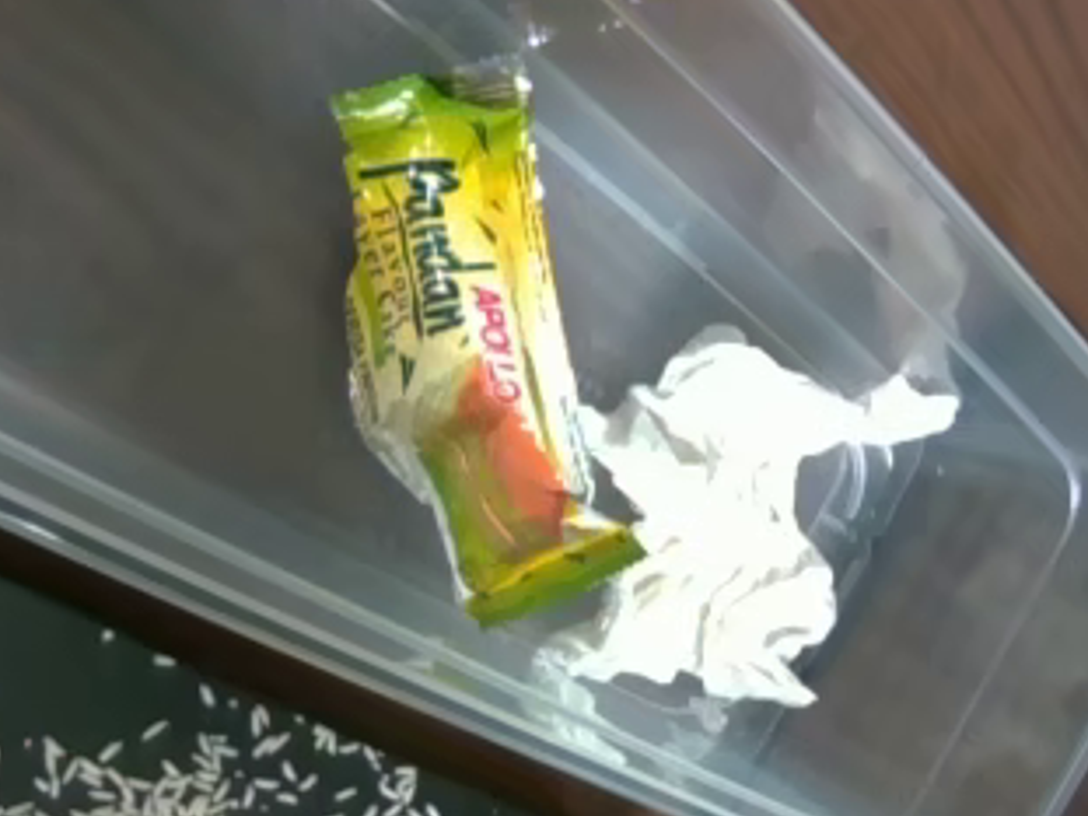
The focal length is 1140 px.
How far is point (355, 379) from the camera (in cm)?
27.6
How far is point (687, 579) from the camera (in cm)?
31.5
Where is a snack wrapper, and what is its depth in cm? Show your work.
Position in the image: (467, 400)
Opposite edges: (400, 78), (529, 609)
Size in the image = sqrt((529 - 400)^2 + (609 - 78)^2) = 546 px
Actual size ≈ 12.6 cm
Depth = focal length * actual size / size in the image = 1140 * 12.6 / 546 = 26.3 cm
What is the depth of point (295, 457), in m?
0.278
